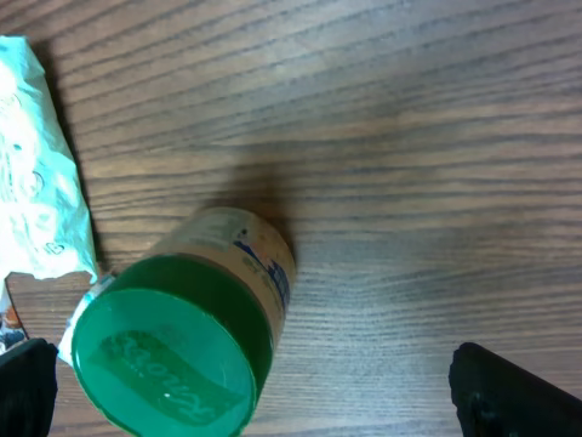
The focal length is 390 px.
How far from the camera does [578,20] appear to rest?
5.81 inches

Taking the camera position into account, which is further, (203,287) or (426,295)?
(426,295)

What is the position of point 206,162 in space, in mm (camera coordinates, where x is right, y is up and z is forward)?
(-41, 27, 187)

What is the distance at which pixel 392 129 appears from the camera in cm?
16.9

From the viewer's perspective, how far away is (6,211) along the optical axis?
0.19 meters

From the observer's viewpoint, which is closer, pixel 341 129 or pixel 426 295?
pixel 341 129

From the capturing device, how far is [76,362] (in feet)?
0.42

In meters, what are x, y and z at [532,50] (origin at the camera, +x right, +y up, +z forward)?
(0.090, 0.063, 0.153)

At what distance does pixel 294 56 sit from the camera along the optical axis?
16.5cm

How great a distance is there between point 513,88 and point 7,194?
0.23 metres

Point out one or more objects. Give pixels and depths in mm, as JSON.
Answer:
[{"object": "jar", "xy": [182, 340], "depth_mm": 120}]

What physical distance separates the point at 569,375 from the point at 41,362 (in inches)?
8.73

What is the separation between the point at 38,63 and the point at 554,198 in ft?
0.76

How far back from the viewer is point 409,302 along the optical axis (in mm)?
195

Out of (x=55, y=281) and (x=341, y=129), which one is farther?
(x=55, y=281)

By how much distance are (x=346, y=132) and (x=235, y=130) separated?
0.05m

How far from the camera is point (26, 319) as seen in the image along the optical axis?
240mm

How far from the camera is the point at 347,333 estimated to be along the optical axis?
0.21 meters
